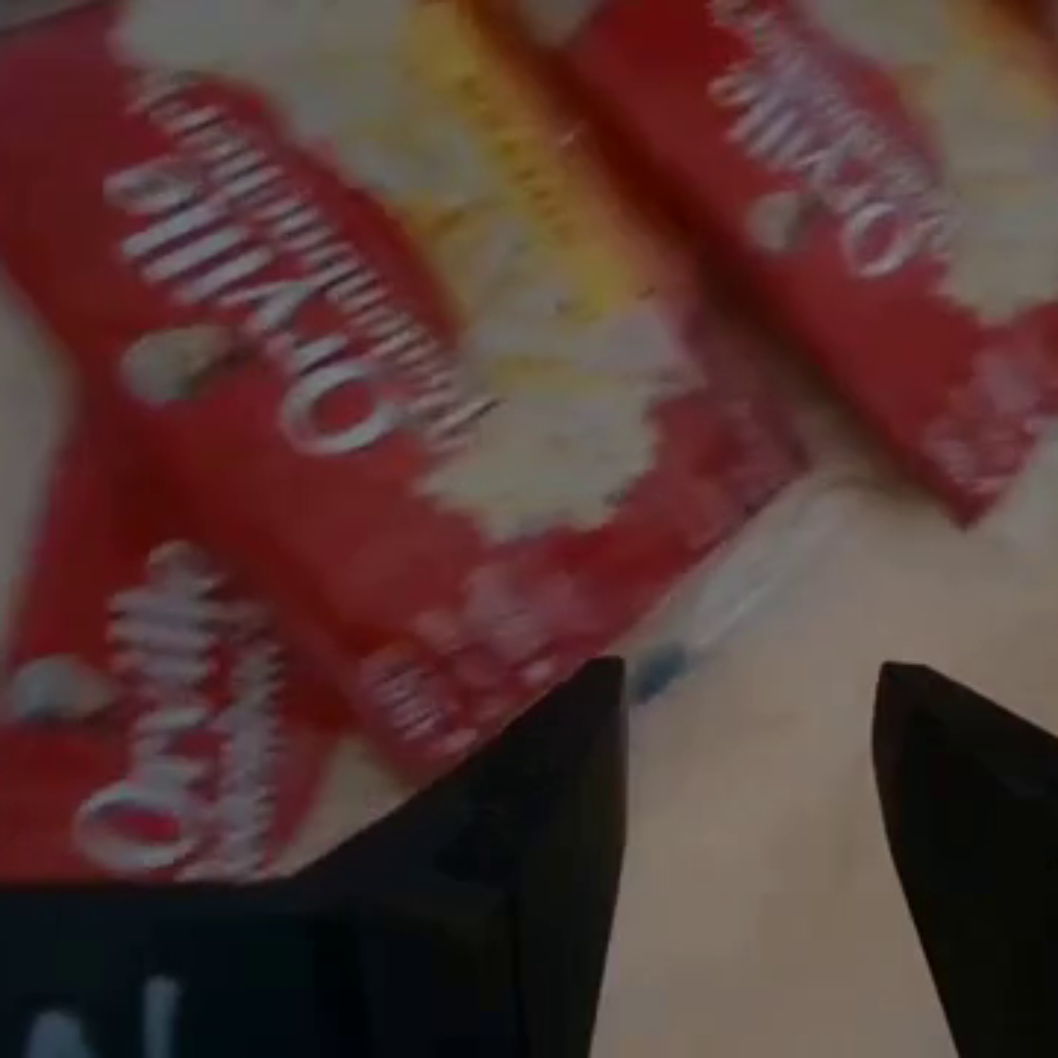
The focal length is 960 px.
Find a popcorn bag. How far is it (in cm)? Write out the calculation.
Location: (404, 354)
Edge pixels: (130, 446), (547, 107)
Apparent span = √((547 - 130)² + (446 - 107)²) = 537 px
Actual span ≈ 9.4 cm
Distance = focal length × actual span / apparent span = 960 × 9.4 / 537 = 16.8 cm
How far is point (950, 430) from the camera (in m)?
0.209
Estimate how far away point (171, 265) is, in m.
0.142
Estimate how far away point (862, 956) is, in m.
0.237
